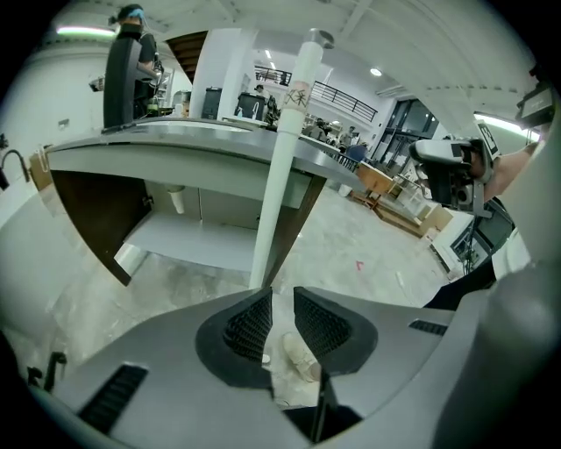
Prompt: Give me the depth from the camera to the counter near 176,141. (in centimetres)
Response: It's 11.1 centimetres away.

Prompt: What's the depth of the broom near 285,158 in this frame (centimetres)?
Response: Looks like 11.4 centimetres.

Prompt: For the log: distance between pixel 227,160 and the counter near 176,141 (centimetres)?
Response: They're about 6.4 centimetres apart.

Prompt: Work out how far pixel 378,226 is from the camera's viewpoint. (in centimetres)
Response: Around 197.6 centimetres.

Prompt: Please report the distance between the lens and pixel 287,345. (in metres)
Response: It's about 0.518 metres away.

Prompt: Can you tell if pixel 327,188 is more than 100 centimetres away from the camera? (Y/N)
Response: Y

